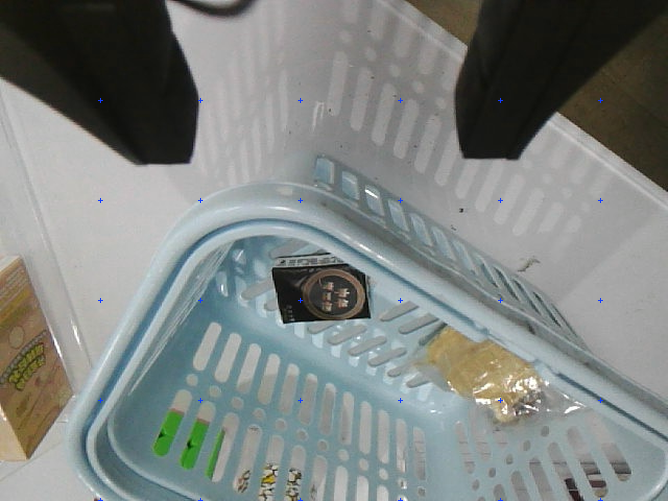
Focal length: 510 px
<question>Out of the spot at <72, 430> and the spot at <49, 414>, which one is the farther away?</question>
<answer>spot at <49, 414></answer>
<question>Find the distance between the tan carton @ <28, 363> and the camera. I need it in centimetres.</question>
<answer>44.3</answer>
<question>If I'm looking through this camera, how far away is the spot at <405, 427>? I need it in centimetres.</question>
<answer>47.3</answer>
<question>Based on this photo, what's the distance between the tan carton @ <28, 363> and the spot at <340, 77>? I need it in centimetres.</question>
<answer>35.2</answer>
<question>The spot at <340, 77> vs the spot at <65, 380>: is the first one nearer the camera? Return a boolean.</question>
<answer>true</answer>
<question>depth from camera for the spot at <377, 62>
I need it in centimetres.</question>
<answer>34.9</answer>
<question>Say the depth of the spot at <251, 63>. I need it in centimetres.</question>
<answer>35.4</answer>
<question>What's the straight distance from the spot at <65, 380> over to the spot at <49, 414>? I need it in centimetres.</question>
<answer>3.6</answer>
